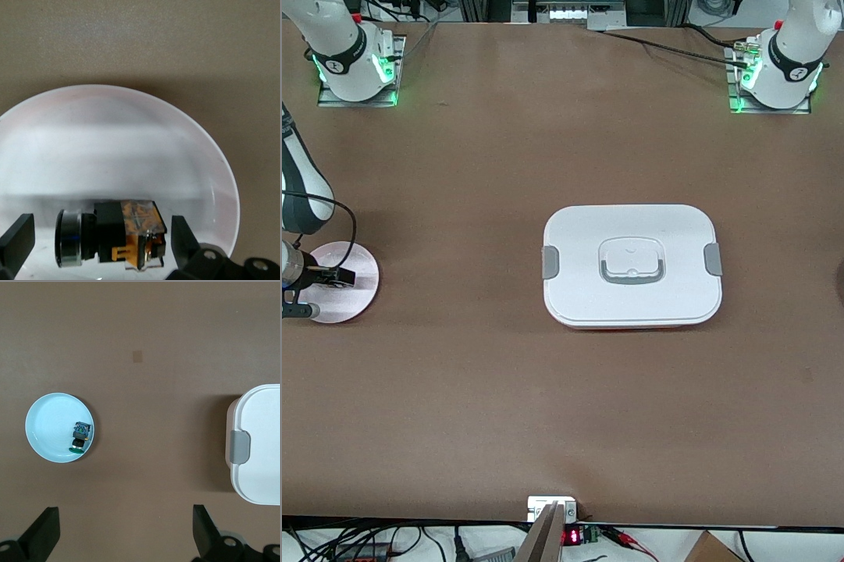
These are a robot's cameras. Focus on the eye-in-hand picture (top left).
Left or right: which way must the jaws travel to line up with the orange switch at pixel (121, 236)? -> right
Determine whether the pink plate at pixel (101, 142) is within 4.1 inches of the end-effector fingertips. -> Yes.
